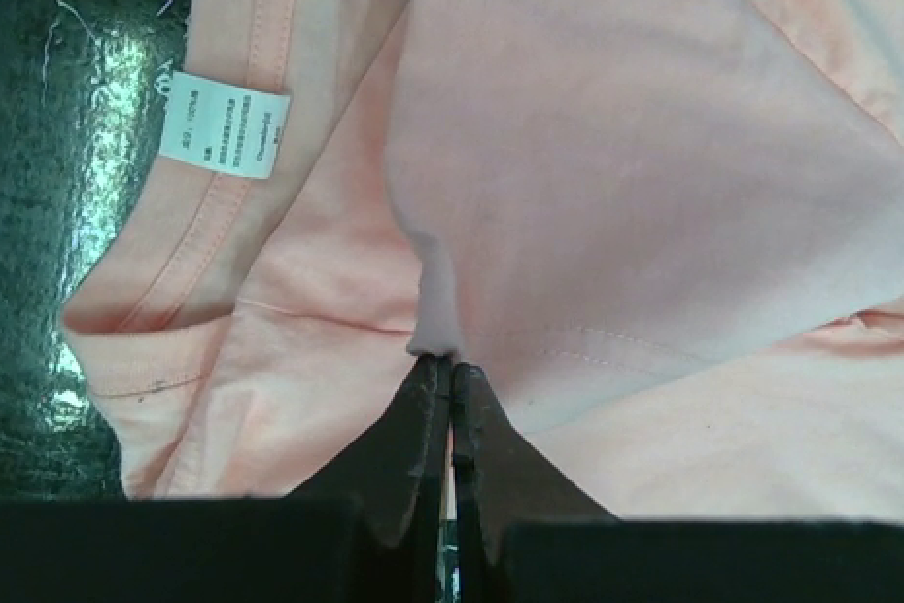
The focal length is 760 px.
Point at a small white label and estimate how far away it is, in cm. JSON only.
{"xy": [224, 129], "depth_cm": 21.4}
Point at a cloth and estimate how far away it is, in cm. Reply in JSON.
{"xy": [718, 158], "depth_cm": 25.0}
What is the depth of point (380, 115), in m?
0.23
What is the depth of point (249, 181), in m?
0.22
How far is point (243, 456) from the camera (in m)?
0.24
